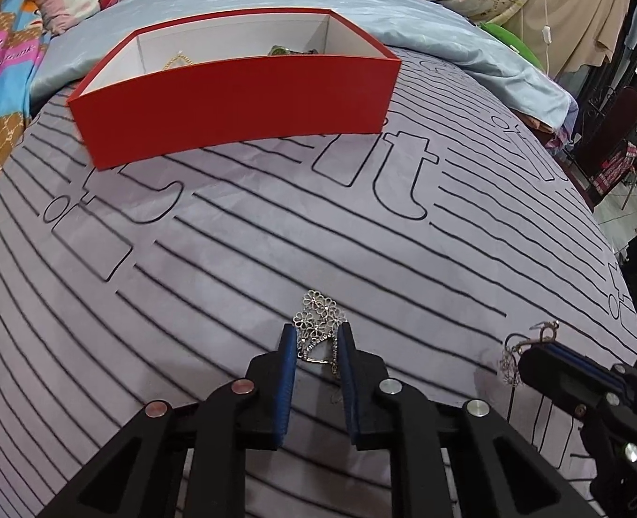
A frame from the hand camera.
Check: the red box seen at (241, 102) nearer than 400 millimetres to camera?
Yes
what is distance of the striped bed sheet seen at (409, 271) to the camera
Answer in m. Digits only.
0.155
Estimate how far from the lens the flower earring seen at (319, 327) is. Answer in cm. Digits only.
13.2
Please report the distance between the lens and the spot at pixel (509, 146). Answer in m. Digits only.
0.239
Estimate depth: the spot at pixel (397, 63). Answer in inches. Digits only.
6.2
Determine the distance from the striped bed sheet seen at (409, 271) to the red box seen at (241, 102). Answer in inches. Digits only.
5.8
